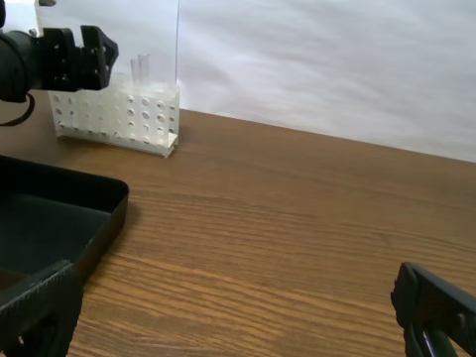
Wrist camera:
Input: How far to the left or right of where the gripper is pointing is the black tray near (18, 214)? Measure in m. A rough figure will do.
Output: 0.24 meters to the left
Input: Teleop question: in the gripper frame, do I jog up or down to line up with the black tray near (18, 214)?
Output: Down
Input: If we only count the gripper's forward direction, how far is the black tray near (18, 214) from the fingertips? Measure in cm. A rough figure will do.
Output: About 21 centimeters
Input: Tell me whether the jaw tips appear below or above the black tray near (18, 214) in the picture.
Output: Below
